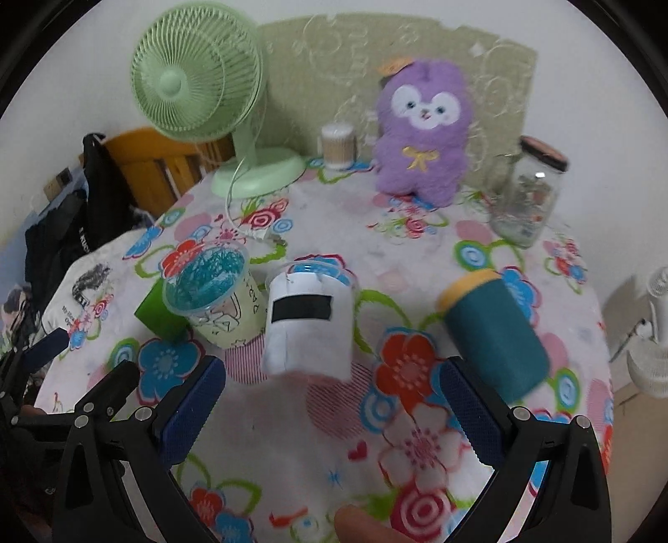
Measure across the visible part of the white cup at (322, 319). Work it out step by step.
Physical size ≈ 6.1 cm
Edges: (266, 316), (353, 322)
Size in the image = √((353 − 266)² + (322 − 316)²) = 87 px
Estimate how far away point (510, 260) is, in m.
0.27
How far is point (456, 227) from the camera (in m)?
0.31
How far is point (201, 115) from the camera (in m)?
0.24
